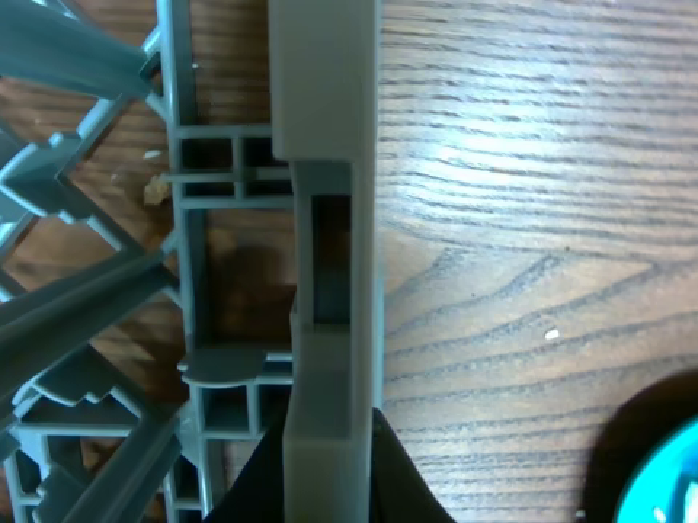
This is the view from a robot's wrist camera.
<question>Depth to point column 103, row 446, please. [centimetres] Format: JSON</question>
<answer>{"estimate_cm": 15.6}</answer>
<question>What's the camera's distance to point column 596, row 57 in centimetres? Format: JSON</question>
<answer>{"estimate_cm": 13.6}</answer>
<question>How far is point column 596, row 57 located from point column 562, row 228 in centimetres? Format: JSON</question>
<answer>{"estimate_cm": 5.0}</answer>
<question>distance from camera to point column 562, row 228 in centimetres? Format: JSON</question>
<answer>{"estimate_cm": 14.7}</answer>
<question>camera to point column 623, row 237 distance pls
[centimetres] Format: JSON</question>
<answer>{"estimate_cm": 14.7}</answer>
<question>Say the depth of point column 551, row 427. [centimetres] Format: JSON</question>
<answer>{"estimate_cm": 16.2}</answer>
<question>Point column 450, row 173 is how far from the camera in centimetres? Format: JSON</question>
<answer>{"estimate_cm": 14.4}</answer>
